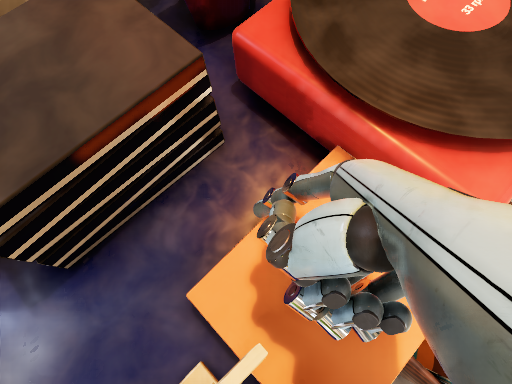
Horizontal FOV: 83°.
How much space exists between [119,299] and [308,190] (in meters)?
0.205

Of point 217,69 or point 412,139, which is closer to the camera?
point 412,139

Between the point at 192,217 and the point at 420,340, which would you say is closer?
the point at 420,340

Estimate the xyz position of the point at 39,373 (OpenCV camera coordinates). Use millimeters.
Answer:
(-184, 154, 248)

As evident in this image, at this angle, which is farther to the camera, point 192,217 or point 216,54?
point 216,54

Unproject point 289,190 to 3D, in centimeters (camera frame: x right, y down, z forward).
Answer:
(2.3, -0.1, 20.2)

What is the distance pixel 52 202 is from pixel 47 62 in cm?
10.3

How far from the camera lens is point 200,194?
301 millimetres

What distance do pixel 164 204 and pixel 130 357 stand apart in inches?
5.45

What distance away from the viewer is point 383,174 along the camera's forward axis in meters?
0.111

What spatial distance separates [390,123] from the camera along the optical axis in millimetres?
236

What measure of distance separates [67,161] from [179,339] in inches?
6.71

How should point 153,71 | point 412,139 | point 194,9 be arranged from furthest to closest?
point 194,9 → point 412,139 → point 153,71

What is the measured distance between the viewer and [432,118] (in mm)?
219

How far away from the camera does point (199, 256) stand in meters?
0.278

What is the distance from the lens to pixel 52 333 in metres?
0.259

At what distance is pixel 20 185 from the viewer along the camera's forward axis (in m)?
0.178

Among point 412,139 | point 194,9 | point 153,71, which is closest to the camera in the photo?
point 153,71

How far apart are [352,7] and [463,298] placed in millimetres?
283

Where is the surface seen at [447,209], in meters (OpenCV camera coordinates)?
(0.048, 0.004, 0.073)

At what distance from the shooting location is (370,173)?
11.7 cm

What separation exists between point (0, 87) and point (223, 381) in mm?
245

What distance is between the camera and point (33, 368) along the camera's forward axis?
25.0 centimetres
